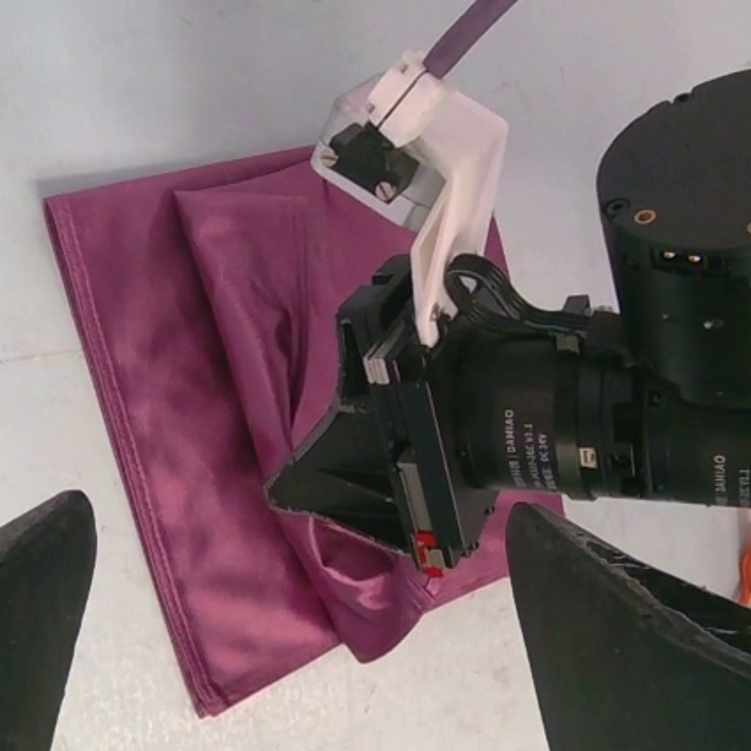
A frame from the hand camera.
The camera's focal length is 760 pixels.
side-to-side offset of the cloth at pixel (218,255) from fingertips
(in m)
left 0.036 m
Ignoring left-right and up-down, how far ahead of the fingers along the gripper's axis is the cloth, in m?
0.200 m
